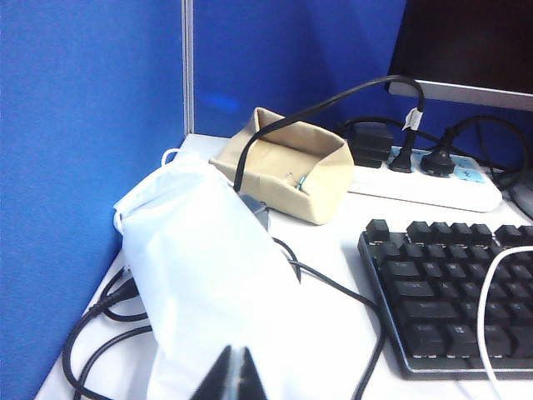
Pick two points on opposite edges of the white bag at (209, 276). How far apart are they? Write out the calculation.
Real size ≈ 9.6 cm
Edge pixels: (139, 290), (288, 262)
Size in the image = √((288 - 139)² + (290 - 262)²) = 152 px
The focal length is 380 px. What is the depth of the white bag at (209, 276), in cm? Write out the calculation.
Distance = focal length × real size / size in the image = 380 × 9.6 / 152 = 24.0 cm
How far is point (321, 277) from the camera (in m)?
0.33
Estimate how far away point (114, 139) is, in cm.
30.2
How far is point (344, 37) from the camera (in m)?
0.49
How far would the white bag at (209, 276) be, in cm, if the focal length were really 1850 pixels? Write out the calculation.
Distance = focal length × real size / size in the image = 1850 × 9.6 / 152 = 116.8 cm
